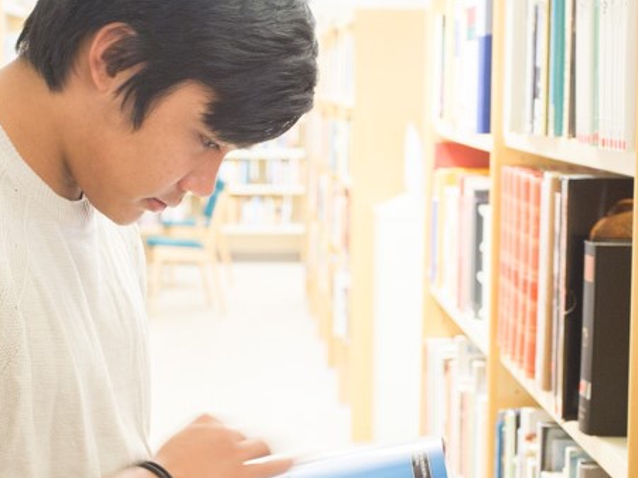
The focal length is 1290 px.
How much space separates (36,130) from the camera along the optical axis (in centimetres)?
108

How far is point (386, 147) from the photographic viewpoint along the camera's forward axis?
15.9 feet

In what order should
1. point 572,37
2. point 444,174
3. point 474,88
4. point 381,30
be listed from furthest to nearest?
point 381,30 → point 444,174 → point 474,88 → point 572,37

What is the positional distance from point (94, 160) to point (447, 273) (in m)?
1.89

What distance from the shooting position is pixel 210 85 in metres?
1.05

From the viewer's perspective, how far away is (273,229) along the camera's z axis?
35.4 feet

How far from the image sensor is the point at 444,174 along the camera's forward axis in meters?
2.97

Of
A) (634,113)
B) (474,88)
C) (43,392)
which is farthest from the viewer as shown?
(474,88)

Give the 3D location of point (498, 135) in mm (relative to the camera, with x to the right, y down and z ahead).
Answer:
(317, -184, 2285)

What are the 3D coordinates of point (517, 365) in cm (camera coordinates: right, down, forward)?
(32, 21, 210)

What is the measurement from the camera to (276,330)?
25.0 ft

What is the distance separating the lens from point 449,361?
2871mm

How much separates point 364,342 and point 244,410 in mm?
877

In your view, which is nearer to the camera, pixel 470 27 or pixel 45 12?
pixel 45 12

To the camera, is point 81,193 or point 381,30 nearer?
point 81,193

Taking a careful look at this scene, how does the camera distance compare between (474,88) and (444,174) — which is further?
(444,174)

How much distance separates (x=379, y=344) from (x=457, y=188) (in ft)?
4.85

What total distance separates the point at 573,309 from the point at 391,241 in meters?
2.42

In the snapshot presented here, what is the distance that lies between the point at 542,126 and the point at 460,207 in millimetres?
768

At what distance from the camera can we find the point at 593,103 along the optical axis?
1706 mm

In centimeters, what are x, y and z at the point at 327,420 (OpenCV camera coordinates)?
(4, 75, 531)

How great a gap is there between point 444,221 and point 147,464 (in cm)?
187

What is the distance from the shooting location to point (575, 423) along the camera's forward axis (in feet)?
5.83
